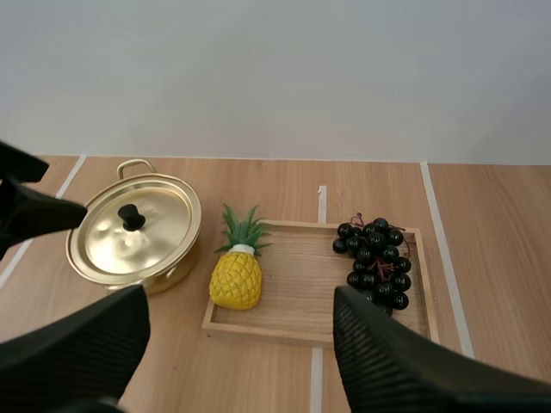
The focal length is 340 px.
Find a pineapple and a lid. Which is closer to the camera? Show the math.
Pineapple: at (236, 280), depth ≈ 37.1 cm
Lid: at (140, 225), depth ≈ 41.2 cm
Compare the depths: 37.1 < 41.2
Closer: pineapple
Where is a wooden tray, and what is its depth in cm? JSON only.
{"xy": [303, 271], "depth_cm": 43.4}
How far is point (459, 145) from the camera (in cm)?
51.7
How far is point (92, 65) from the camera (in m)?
0.475
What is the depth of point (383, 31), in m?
0.395
